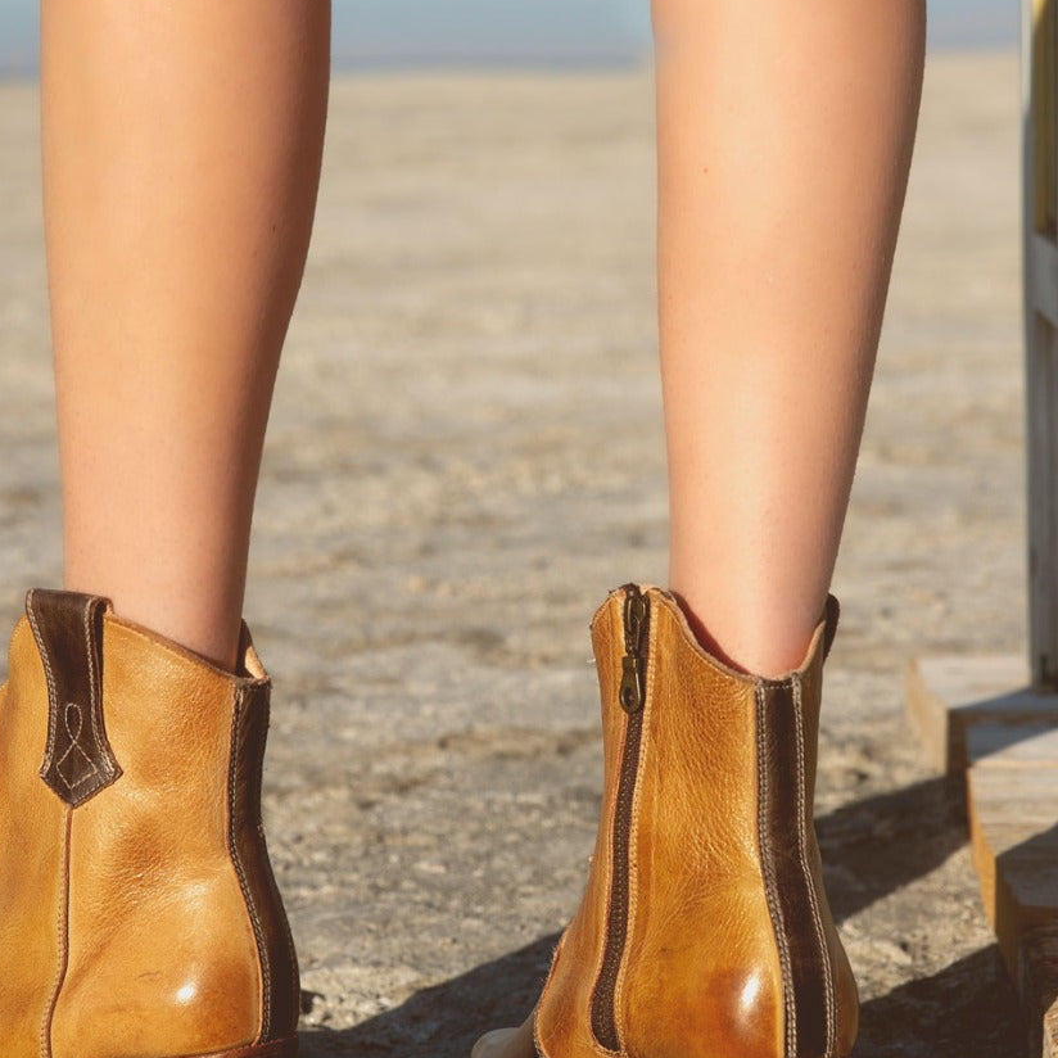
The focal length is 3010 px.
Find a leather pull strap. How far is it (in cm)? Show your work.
Pixel: (72, 692)
Opposite edges: (64, 591), (84, 801)
Size in pixels = sqrt((84 - 64)**2 + (801 - 591)**2) = 211 px
Real size ~ 7.8 cm
Distance = focal length * real size / size in pixels = 3010 * 7.8 / 211 = 111.3 cm
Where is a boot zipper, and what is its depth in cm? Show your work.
Pixel: (623, 805)
Opposite edges: (606, 1047), (638, 589)
Size in pixels = sqrt((638 - 606)**2 + (1047 - 589)**2) = 459 px
Real size ~ 16.9 cm
Distance = focal length * real size / size in pixels = 3010 * 16.9 / 459 = 110.8 cm
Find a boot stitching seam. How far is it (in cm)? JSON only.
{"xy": [809, 868], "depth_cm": 108.8}
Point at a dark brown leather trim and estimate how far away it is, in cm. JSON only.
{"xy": [791, 869], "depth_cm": 108.3}
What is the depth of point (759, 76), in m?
1.084
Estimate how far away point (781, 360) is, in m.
1.090
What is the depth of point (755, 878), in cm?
108.2
